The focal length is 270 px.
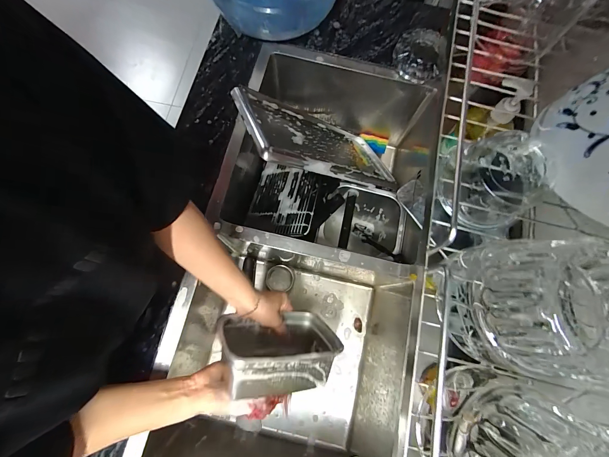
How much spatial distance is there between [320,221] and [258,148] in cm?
19.5

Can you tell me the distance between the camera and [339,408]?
63.0 cm

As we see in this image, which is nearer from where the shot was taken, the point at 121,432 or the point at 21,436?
the point at 21,436

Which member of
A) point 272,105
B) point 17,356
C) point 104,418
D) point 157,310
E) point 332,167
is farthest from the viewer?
point 272,105

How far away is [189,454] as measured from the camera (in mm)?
476

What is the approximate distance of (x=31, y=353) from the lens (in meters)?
0.216

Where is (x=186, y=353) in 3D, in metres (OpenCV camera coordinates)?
(-0.269, 0.285, 0.627)

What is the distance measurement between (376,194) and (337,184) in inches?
3.44

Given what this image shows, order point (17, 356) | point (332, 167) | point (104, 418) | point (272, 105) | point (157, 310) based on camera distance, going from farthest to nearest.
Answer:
point (272, 105) > point (332, 167) > point (157, 310) > point (104, 418) > point (17, 356)

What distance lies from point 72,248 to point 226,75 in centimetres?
45.8

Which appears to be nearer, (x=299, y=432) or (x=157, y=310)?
(x=157, y=310)

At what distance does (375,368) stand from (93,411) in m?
0.470

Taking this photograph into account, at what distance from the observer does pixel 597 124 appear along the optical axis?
0.180 metres

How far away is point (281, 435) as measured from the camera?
0.594 meters

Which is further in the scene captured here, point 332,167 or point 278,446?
point 278,446

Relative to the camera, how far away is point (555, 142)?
0.668ft

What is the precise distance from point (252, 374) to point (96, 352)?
17.9 centimetres

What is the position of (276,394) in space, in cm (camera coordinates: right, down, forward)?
(-4.1, 23.7, 39.2)

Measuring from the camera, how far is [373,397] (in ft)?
1.741

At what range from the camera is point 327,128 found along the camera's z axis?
66.8 cm

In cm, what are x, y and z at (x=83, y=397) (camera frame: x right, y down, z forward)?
(-22.7, 17.4, 28.1)

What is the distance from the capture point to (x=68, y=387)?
0.829 ft

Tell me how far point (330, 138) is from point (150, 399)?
58.6 centimetres
